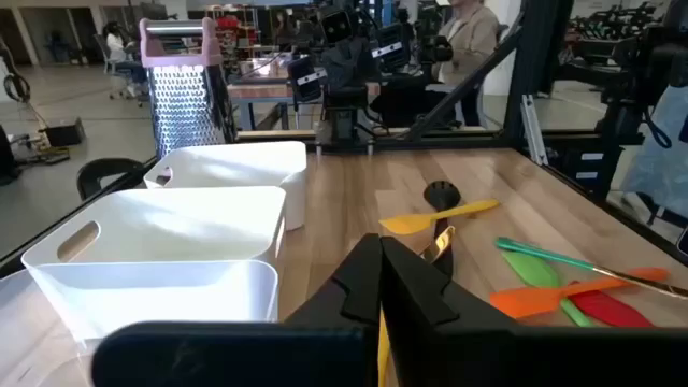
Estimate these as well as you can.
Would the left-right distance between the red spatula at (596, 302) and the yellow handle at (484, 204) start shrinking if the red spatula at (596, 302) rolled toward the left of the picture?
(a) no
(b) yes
b
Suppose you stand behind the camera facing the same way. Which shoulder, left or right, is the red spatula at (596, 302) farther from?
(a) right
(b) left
b
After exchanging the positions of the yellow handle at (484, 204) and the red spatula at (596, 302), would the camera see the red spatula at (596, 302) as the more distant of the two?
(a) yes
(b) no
a
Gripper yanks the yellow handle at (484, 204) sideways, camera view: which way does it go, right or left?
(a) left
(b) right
a
